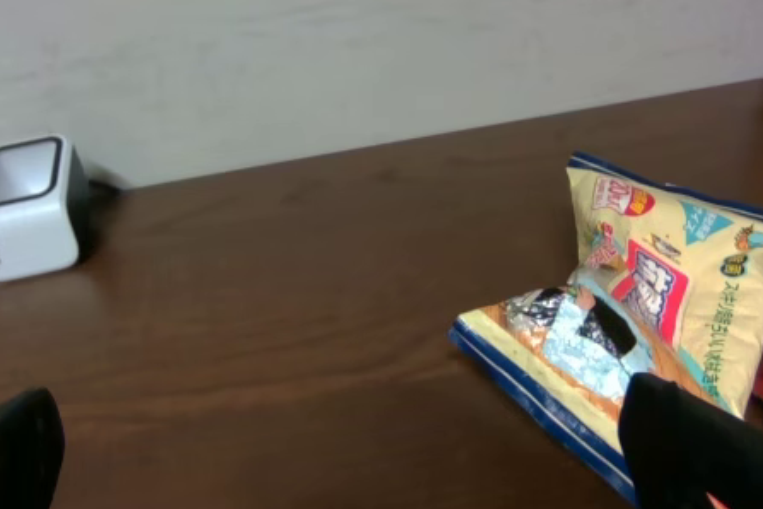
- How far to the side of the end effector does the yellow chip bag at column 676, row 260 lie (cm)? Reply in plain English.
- The lateral offset of the yellow chip bag at column 676, row 260 from the gripper fingertips is 19.9 cm to the right.
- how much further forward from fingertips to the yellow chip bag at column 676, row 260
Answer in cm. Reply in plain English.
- Measured along the approach axis, the fingertips are short of the yellow chip bag at column 676, row 260 by 21.2 cm.
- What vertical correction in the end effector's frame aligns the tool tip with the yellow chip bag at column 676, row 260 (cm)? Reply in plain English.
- In the gripper frame, the vertical correction needed to align with the yellow chip bag at column 676, row 260 is 7.6 cm down.
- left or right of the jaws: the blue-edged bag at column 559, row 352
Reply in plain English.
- Measured against the claw, the blue-edged bag at column 559, row 352 lies right.
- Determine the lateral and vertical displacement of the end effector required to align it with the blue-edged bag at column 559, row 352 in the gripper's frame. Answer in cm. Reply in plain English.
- The alignment correction needed for the blue-edged bag at column 559, row 352 in the gripper's frame is 10.3 cm to the right and 8.3 cm down.
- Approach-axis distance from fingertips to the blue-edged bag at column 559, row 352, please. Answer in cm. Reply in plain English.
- In the gripper's forward direction, the gap from the tips to the blue-edged bag at column 559, row 352 measures 13.4 cm.
